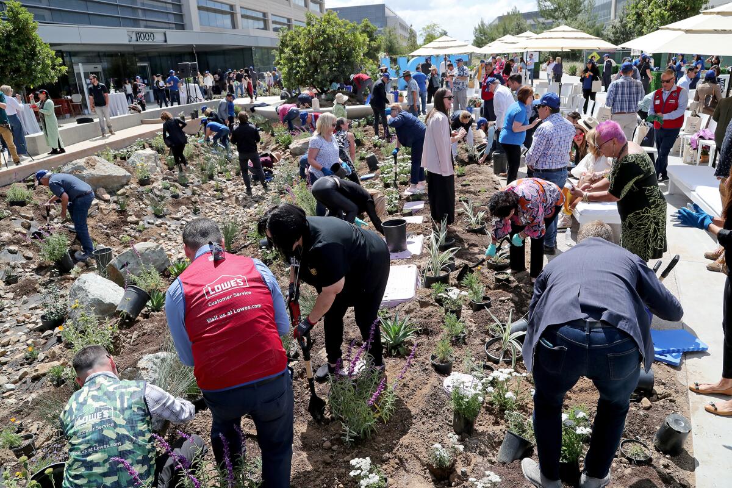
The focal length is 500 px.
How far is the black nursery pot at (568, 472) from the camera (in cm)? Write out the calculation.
Edges: (573, 461), (573, 487)
True span ≈ 16.0 cm
Apparent span = 487 − 461 = 26 px
Distance = focal length × true span / apparent span = 500 × 16.0 / 26 = 307.7 cm
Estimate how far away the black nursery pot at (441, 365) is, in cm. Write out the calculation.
Edges: (430, 361), (452, 367)
True span ≈ 18.6 cm
Apparent span = √((452 − 430)² + (367 − 361)²) = 23 px
Distance = focal length × true span / apparent span = 500 × 18.6 / 23 = 404.3 cm
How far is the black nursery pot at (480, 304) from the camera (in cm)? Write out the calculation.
Edges: (470, 306), (491, 299)
True span ≈ 20.9 cm
Apparent span = √((491 − 470)² + (306 − 299)²) = 22 px
Distance = focal length × true span / apparent span = 500 × 20.9 / 22 = 475.0 cm
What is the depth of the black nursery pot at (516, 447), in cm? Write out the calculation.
Edges: (519, 435), (505, 463)
True span ≈ 19.7 cm
Apparent span = √((519 − 505)² + (463 − 435)²) = 31 px
Distance = focal length × true span / apparent span = 500 × 19.7 / 31 = 317.7 cm
